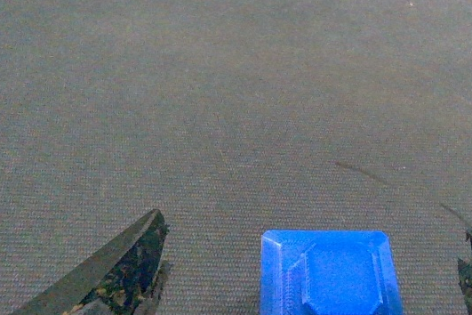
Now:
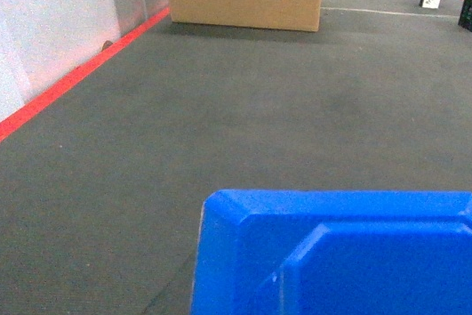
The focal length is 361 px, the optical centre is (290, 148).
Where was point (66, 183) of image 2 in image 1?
out of view
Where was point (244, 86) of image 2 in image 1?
out of view
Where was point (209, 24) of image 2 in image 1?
out of view
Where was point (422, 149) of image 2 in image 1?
[423, 55]
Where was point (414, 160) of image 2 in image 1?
[408, 77]
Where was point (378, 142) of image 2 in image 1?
[347, 44]
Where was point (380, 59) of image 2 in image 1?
out of view
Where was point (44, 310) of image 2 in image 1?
out of view
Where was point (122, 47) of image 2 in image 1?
out of view
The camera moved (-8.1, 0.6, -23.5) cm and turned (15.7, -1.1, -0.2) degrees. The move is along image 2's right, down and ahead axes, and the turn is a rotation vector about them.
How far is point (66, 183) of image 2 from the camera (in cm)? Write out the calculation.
In image 1: out of view, so can't triangulate
Estimated depth ≈ 45.9 cm
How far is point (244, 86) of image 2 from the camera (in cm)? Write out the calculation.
In image 1: out of view, so can't triangulate
Estimated depth ≈ 73.9 cm
